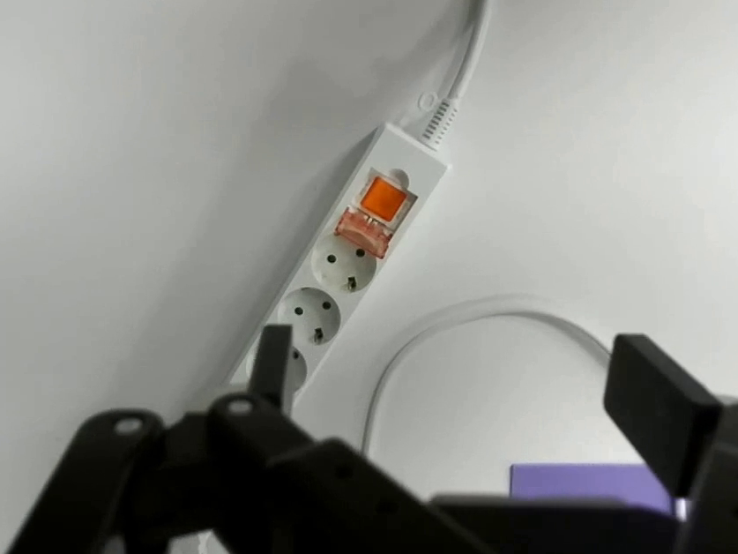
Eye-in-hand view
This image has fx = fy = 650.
Find the depth of the point at (x=563, y=13). I need it in centimetres. Reply in plain English.
From the viewpoint of this photo, the point at (x=563, y=13) is 39.0 cm away.
Less than 60 cm from the camera: is that where the white power strip at (x=352, y=259) is?
Yes
Between the point at (x=456, y=48) and the point at (x=387, y=419), what's closest to the camera? Reply in plain English.
Of the point at (x=456, y=48) and the point at (x=387, y=419), the shallower in depth is the point at (x=456, y=48).
How far is the point at (x=730, y=3) from me, looking through this camera? I need it in centimetres. Reply in plain English.
In camera coordinates, the point at (x=730, y=3) has a depth of 38.6 cm.
Taking the point at (x=529, y=548) as the reference, how far behind it is the point at (x=454, y=297) in depth? I need it in centimetres. Reply in plain English.
The point at (x=454, y=297) sits deeper in the scene than the point at (x=529, y=548), by 35.2 cm.
farther from camera: the point at (x=162, y=406) than the orange switch at (x=383, y=198)?
Yes
